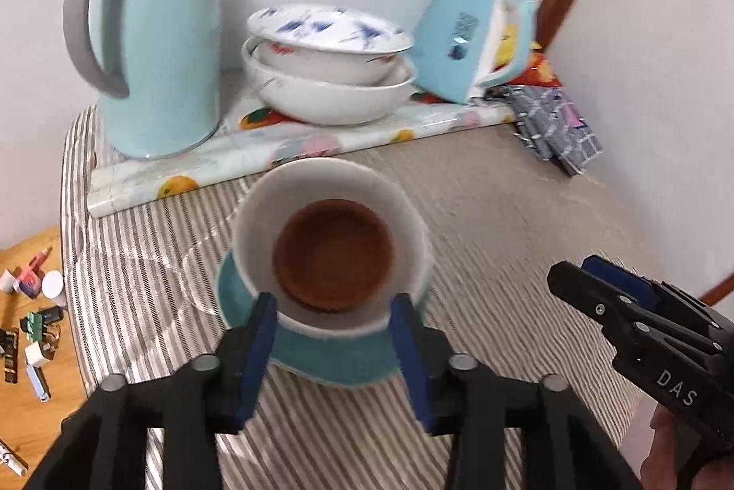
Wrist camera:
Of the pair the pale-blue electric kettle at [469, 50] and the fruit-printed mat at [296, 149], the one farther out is the pale-blue electric kettle.
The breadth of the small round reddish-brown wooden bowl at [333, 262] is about 71 millimeters.
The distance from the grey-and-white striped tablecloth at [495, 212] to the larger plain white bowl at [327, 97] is 236 millimeters.
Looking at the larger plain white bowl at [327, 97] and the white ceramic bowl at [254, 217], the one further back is the larger plain white bowl.
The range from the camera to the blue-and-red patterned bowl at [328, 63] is 266 millimeters.
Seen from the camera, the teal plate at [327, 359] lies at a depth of 184 millimeters.
